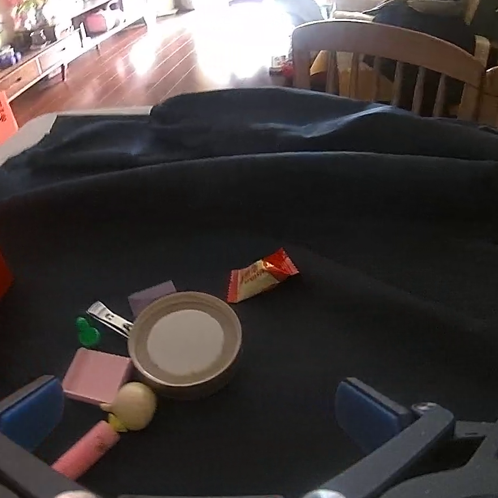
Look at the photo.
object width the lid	3.0 inches
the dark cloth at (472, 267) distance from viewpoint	11.6 inches
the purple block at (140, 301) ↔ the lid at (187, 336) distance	2.2 inches
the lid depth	11.2 inches
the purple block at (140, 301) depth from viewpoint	12.5 inches
